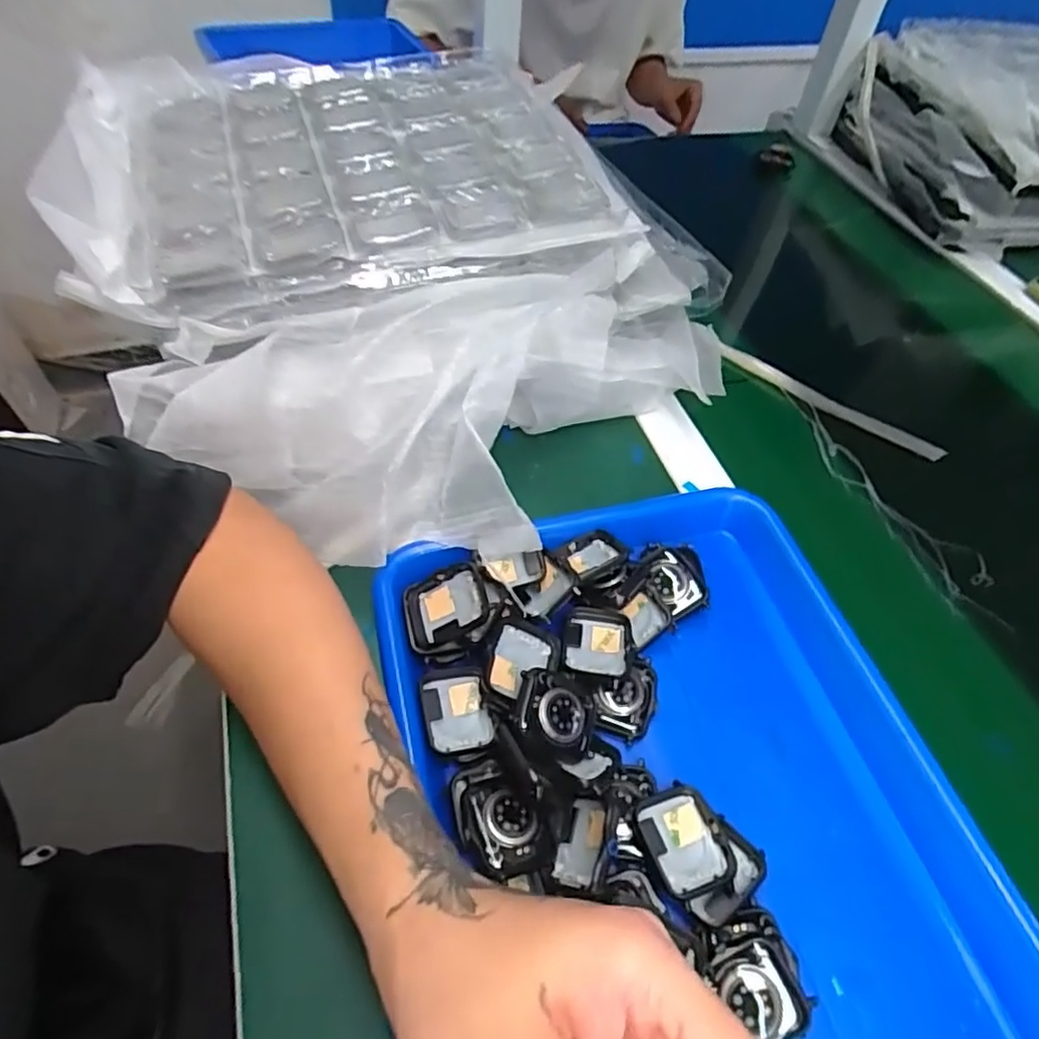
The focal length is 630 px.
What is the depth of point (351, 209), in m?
0.43
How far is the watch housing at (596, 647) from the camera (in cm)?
34.3
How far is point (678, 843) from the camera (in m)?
0.29
